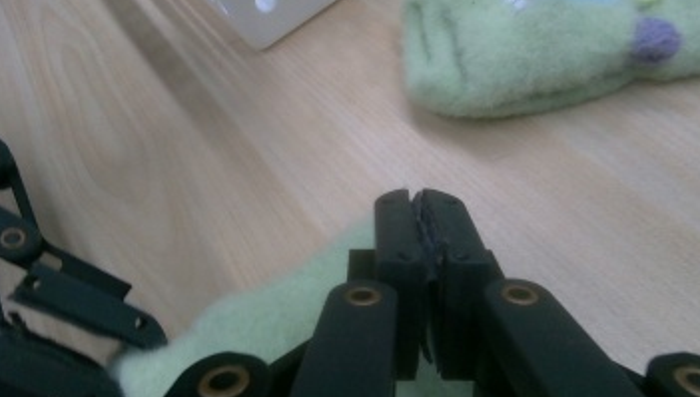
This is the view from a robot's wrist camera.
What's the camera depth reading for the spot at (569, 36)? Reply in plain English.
Looks like 13.1 cm.

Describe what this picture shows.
A black robot gripper is held over a pale wooden surface with fuzzy light green fabric items on it, one with a purple bobble, while part of another black mechanism shows at the left and the corner of a pale flat object at the top.

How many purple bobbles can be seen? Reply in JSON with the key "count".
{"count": 1}

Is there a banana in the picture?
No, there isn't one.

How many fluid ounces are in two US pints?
32 fluid ounces

